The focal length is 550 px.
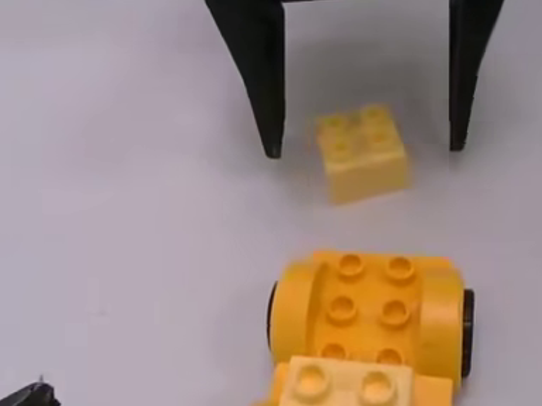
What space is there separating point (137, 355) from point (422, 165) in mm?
136

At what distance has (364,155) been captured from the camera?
0.215 meters

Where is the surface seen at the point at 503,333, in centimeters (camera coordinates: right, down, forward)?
(7.6, 4.3, 17.3)

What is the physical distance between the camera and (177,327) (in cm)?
20.4

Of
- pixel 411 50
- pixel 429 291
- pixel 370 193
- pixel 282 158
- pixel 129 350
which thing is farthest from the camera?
pixel 411 50

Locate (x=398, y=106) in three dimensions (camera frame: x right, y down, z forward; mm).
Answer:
(61, -46, 260)

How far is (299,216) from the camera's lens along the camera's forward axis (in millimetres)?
227

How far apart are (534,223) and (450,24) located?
0.271 ft

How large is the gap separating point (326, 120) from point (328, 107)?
36 millimetres

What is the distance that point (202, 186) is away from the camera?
9.94 inches

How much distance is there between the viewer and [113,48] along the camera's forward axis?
14.01 inches

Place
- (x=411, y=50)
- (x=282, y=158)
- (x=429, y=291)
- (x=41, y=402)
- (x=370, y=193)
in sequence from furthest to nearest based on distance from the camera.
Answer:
(x=411, y=50), (x=282, y=158), (x=370, y=193), (x=429, y=291), (x=41, y=402)

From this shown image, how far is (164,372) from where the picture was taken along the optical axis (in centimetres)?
19.3

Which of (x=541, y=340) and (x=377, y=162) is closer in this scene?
(x=541, y=340)

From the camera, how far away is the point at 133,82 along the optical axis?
1.062 feet

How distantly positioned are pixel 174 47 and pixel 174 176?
0.115 metres

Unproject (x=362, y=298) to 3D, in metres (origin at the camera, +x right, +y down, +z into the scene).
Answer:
(0.028, 0.030, 0.169)

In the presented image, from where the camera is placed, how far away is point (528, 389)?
0.521ft

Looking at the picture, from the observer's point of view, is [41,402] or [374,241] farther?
[374,241]

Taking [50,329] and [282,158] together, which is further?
[282,158]

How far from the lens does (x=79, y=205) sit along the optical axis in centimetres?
26.3

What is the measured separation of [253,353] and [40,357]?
82 mm
